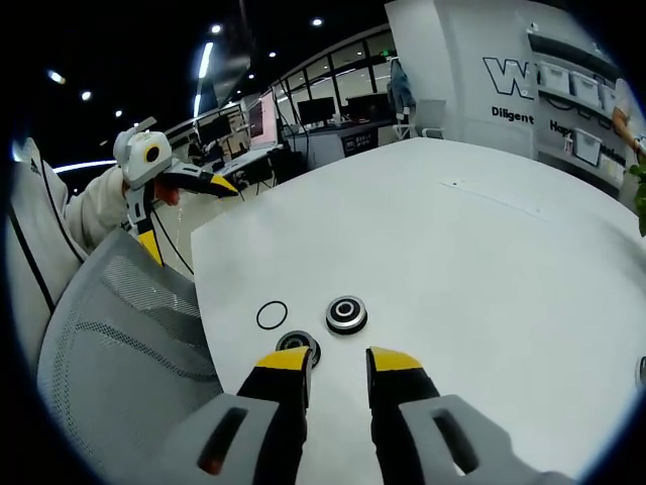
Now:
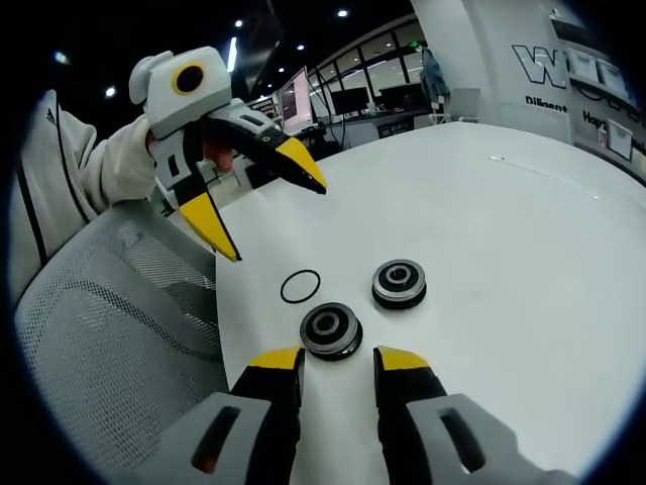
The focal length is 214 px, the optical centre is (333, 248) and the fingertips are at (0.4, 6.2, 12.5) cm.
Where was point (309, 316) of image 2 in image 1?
[281, 341]
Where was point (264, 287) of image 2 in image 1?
[243, 314]
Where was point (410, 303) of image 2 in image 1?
[355, 329]
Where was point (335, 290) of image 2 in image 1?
[300, 318]
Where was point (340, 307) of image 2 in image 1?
[303, 334]
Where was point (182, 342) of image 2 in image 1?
[175, 364]
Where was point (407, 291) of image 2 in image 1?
[352, 321]
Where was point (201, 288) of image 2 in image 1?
[185, 316]
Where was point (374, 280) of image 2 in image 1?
[327, 313]
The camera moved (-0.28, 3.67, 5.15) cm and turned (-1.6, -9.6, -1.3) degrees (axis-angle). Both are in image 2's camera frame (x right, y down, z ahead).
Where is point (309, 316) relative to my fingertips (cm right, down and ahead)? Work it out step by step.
In image 1: (281, 341)
Lens distortion: too large to triangulate
Depth ≈ 15.2 cm
Right of the camera ≈ -1.8 cm
Down from the camera ≈ 5.1 cm
From the fingertips = (right, down, depth) - fingertips = (-1.8, 5.1, 15.2) - (0.4, 6.2, 12.5) = (-2.2, -1.1, 2.7) cm
Would closing now pinch that exact spot? no
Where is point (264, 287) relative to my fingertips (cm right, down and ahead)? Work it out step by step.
In image 1: (243, 314)
Lens distortion: too large to triangulate
Depth ≈ 22.3 cm
Right of the camera ≈ -7.5 cm
Down from the camera ≈ 4.3 cm
From the fingertips = (right, down, depth) - fingertips = (-7.5, 4.3, 22.3) - (0.4, 6.2, 12.5) = (-7.9, -1.9, 9.8) cm
Would closing now pinch that exact spot? no
